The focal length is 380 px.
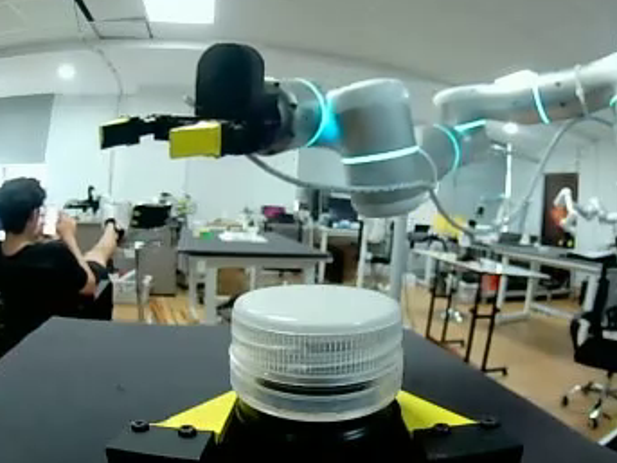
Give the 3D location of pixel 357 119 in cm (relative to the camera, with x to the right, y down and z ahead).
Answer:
(5.9, -13.5, 44.5)

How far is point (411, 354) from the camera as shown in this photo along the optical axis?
582 mm

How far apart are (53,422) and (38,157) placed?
4.231m

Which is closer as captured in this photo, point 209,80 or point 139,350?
point 209,80

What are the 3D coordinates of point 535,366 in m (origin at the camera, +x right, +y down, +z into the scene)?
(1.812, 1.059, 2.519)

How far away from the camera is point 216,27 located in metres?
2.460

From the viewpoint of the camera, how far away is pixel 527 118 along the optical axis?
1.892 feet

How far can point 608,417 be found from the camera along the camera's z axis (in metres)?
1.646

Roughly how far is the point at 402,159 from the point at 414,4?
7.065 feet

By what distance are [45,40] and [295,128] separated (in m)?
3.212

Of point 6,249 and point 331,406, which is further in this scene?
point 6,249

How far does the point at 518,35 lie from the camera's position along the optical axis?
213.2 centimetres

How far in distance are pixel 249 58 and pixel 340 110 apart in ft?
0.499

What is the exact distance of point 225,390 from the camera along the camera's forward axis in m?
0.436

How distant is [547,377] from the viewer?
2.302m

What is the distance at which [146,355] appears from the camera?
503 millimetres

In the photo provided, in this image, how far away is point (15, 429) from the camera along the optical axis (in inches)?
10.36

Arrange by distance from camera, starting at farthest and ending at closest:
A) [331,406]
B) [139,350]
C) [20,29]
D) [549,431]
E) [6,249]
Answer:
[20,29] > [6,249] > [139,350] > [549,431] > [331,406]

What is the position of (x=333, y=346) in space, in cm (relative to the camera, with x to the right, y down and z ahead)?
(0.7, 3.0, 9.6)

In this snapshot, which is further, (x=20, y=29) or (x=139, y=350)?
(x=20, y=29)

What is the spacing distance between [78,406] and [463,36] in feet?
9.466

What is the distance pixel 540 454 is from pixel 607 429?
2178mm

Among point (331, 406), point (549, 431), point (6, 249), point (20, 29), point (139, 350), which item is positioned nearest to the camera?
point (331, 406)
